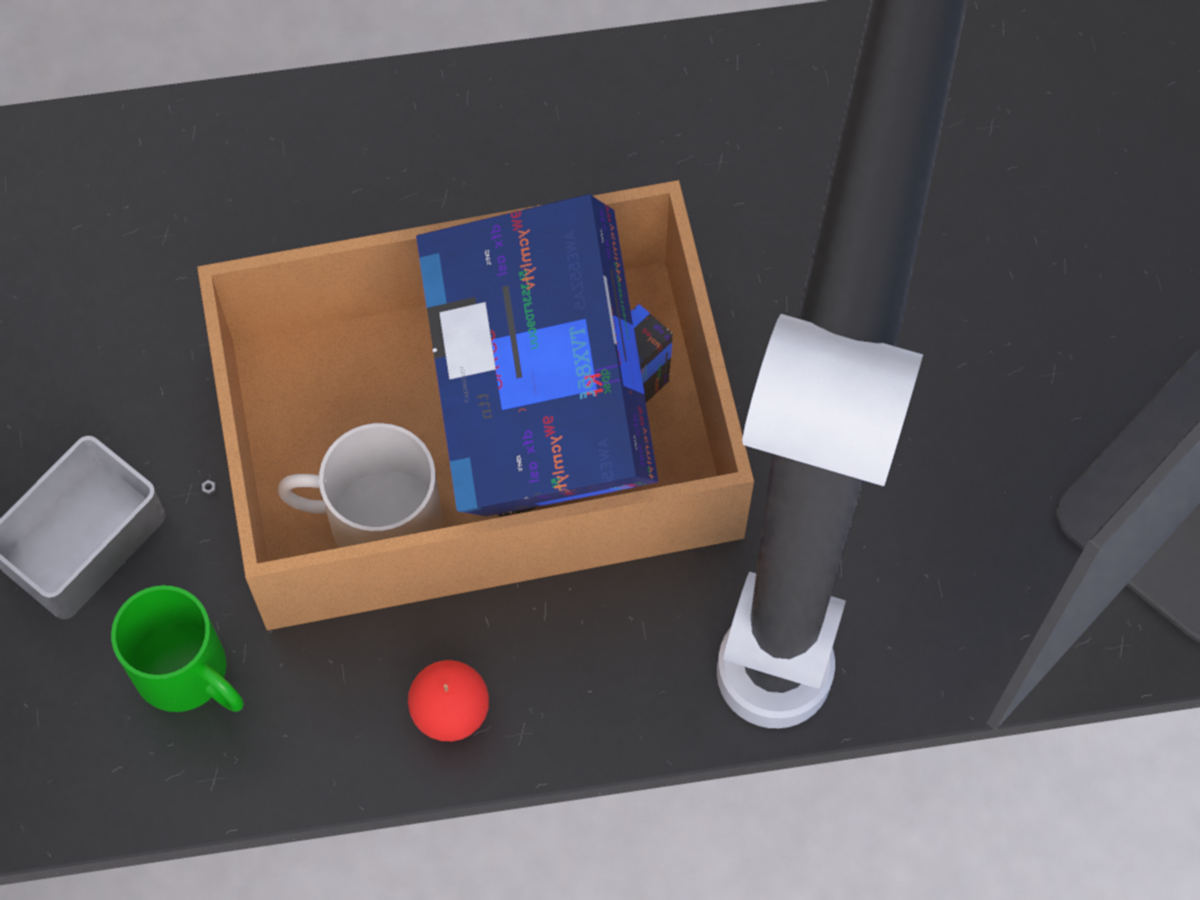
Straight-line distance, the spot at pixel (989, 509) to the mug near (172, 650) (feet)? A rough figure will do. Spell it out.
Two feet
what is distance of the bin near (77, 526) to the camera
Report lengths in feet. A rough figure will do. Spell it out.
Six feet
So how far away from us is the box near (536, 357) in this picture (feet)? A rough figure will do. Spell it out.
Six feet
